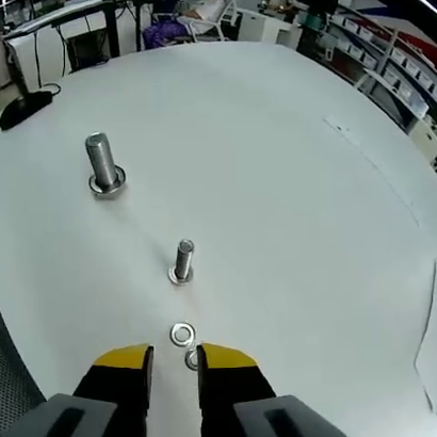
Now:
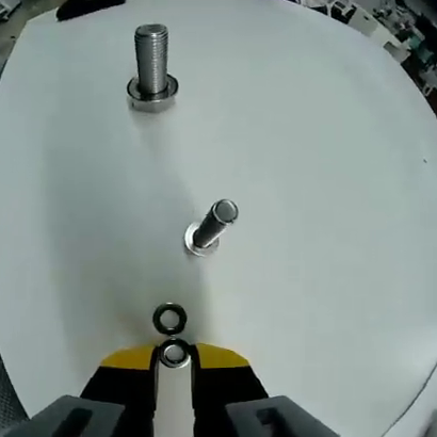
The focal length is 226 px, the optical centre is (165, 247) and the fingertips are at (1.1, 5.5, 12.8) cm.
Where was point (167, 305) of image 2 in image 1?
[178, 325]
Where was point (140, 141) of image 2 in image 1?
[109, 219]
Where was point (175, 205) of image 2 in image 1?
[152, 257]
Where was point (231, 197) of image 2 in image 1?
[189, 237]
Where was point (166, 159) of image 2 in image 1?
[135, 228]
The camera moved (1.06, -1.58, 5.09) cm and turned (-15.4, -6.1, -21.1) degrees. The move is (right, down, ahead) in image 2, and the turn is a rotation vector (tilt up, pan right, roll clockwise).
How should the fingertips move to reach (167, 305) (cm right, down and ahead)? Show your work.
Match in image 1: (178, 325)
Lens distortion: small
Corrected for the turn = (178, 325) rotated by (15.4, 6.1, 21.1) degrees = (184, 267)
Disparity in y = 267 − 305 = -38 px
Pixels from centre = 267 − 247 = 20 px
Depth = (focal length × move down − pixels from centre × move ahead) ÷ disparity = (226 × (-1.58) − 20 × 5.09) ÷ (-38) = (-357.08 − 101.8) ÷ (-38) = -458.88 ÷ (-38) = 12.1 cm
Right of the camera = (x − centre x) × depth ÷ focal length = (167 − 165) × 12.1 ÷ 226 = 0.1 cm
Down from the camera = (y − centre y) × depth ÷ focal length = (305 − 247) × 12.1 ÷ 226 = 3.1 cm
From the fingertips = (right, down, depth) − fingertips = (0.1, 3.1, 12.1) − (1.1, 5.5, 12.8) = (-1.0, -2.4, -0.7) cm
Is that point where the fingertips would close? no
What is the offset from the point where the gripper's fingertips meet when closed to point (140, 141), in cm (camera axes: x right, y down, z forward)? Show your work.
Match in image 1: (109, 219)
Lens distortion: too large to triangulate
Depth ≈ 14.1 cm
Right of the camera ≈ -1.7 cm
Down from the camera ≈ -7.2 cm
From the fingertips = (right, down, depth) − fingertips = (-1.7, -7.2, 14.1) − (1.1, 5.5, 12.8) = (-2.8, -12.7, 1.3) cm
Is that point where the fingertips would close? no
